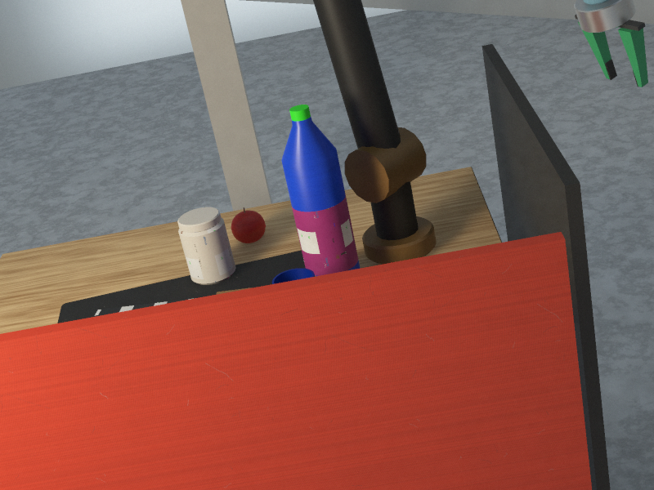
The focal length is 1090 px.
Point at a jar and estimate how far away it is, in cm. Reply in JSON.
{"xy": [206, 246], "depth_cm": 185.5}
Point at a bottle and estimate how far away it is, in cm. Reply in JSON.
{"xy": [318, 198], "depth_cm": 169.0}
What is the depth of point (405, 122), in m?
4.484
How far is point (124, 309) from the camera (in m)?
1.846
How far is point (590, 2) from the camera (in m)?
1.368
